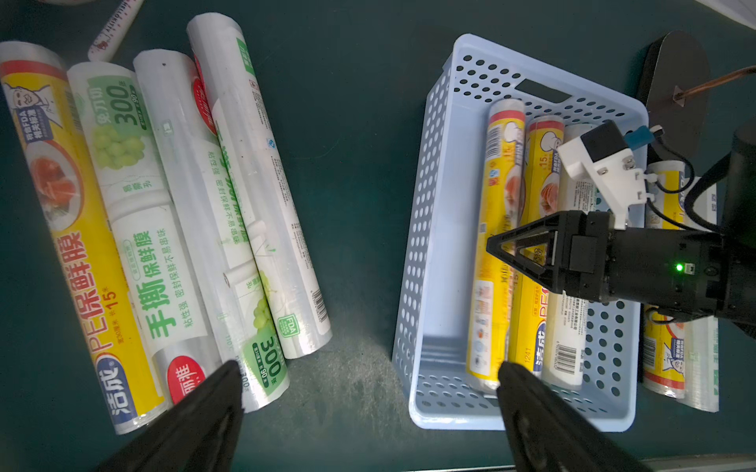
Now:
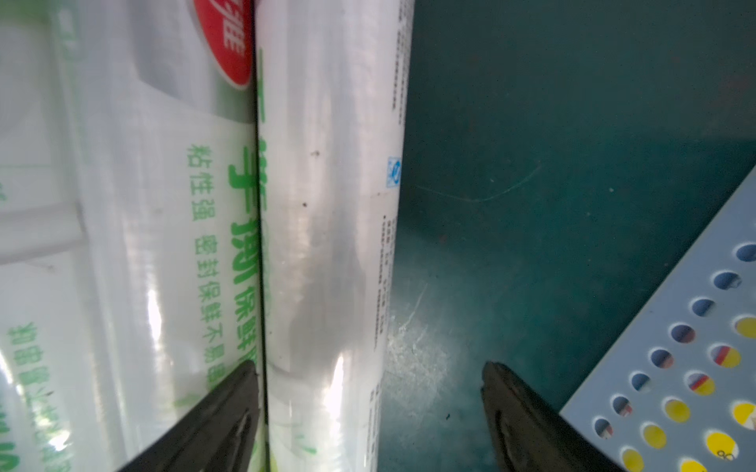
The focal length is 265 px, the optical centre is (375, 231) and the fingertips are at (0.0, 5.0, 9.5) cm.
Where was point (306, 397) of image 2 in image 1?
[264, 228]
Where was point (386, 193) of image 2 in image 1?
[269, 149]
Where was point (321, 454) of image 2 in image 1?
[277, 250]
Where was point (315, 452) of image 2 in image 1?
[275, 250]
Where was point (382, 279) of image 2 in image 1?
[280, 179]
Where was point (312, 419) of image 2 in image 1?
[269, 237]
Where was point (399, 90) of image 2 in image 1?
[262, 117]
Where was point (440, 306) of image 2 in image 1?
[325, 207]
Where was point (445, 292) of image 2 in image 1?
[325, 200]
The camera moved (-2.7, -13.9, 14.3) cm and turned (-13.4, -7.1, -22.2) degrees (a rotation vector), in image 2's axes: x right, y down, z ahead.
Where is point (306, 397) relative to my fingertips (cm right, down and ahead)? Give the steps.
Match in image 1: (264, 228)
Lens distortion: small
Without the rotation = (264, 228) rotated by (13.4, 7.1, 22.2) degrees = (317, 131)
Shift in y = 131 - 397 = -266 px
Pixels from centre = 131 - 231 = -100 px
Depth = (focal length * move down - pixels from centre * move ahead) / shift = (265 * (-13.9) - (-100) * 14.3) / (-266) = (-3683.5 - (-1430)) / (-266) = -2253.5 / (-266) = 8.5 cm
Right of the camera: about -2.2 cm
Down from the camera: about 5.0 cm
From the fingertips = (right, down, depth) - fingertips = (-2.2, 5.0, 8.5) - (0.0, 5.0, 9.5) = (-2.2, 0.0, -1.0) cm
If I closed now, would that point be between the fingertips? maybe
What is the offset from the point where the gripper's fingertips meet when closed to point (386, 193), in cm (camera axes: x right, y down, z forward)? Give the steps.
Match in image 1: (269, 149)
Lens distortion: small, but non-square pixels can throw off triangulation
Estimated depth: about 8.0 cm
Right of the camera = (x - centre x) * depth / focal length = (386 - 375) * 8.0 / 265 = 0.3 cm
Down from the camera = (y - centre y) * depth / focal length = (193 - 231) * 8.0 / 265 = -1.1 cm
From the fingertips = (right, down, depth) - fingertips = (0.3, -1.1, 8.0) - (0.0, 5.0, 9.5) = (0.3, -6.1, -1.5) cm
If I closed now, would that point be between the fingertips? no
